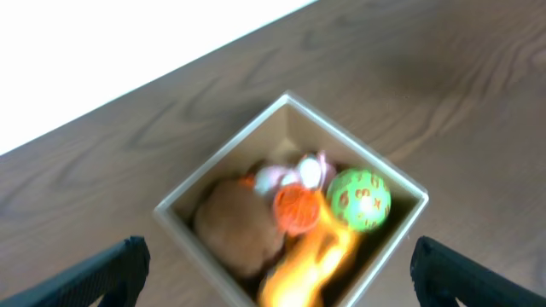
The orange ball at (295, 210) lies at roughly 29.0 centimeters from the camera.
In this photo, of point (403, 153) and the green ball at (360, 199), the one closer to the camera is the green ball at (360, 199).
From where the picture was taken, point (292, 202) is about 29.4 centimeters away.
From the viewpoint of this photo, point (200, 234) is 28.2 centimeters away.
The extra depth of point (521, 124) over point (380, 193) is 12.9 centimeters.
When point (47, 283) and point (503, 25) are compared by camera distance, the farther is point (503, 25).
